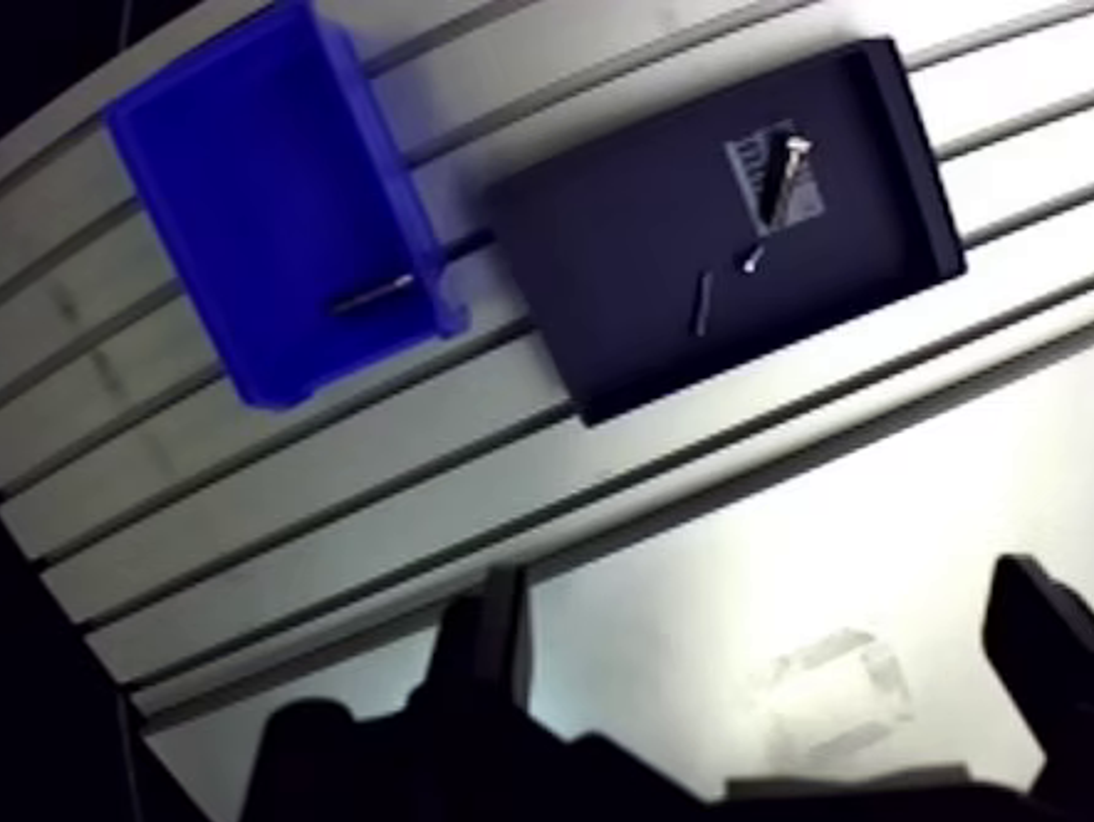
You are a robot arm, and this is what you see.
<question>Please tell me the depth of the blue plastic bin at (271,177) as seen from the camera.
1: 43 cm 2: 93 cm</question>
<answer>1</answer>
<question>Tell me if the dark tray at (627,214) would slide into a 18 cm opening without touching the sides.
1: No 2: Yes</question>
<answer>2</answer>
